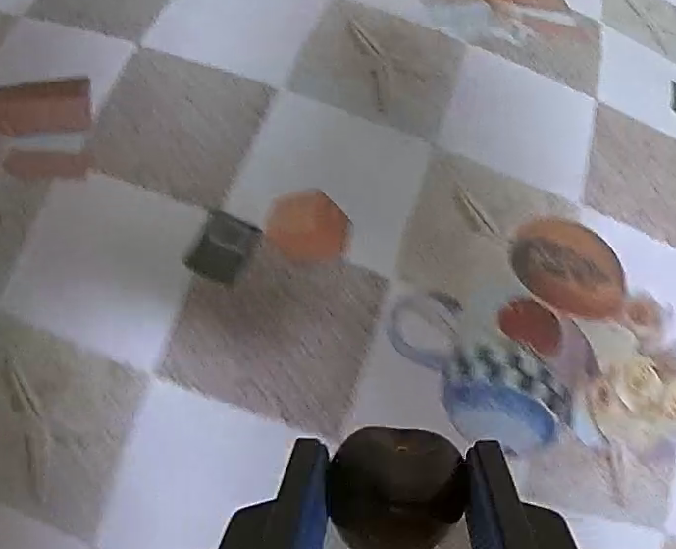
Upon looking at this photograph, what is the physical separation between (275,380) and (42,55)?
0.175 meters

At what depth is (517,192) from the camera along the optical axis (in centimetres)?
23.8

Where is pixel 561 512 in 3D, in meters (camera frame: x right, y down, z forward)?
(0.080, 0.086, 0.195)

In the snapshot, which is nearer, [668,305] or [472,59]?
[668,305]

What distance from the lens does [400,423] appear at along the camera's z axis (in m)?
0.200

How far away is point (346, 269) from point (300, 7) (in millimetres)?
129

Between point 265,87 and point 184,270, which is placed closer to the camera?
point 184,270

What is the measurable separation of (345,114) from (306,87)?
20 mm

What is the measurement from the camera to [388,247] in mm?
222

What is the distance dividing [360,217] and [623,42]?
7.41 inches

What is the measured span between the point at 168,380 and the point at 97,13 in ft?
0.561

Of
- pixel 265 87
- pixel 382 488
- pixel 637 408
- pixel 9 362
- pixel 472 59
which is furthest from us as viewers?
pixel 472 59

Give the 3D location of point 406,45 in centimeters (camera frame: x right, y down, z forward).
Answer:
(2.9, -10.3, 25.7)

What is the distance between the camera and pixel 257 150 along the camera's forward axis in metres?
0.228

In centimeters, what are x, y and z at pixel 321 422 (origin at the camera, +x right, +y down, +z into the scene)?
(-0.6, 4.9, 19.6)

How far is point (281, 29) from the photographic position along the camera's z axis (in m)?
0.251

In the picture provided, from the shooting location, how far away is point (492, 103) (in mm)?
251

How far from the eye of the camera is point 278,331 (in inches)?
8.08

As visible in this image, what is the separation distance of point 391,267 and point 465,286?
29 millimetres

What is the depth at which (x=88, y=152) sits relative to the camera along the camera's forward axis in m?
0.219

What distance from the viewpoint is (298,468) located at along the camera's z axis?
10.8 centimetres

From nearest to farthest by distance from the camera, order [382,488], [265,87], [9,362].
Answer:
[382,488] → [9,362] → [265,87]
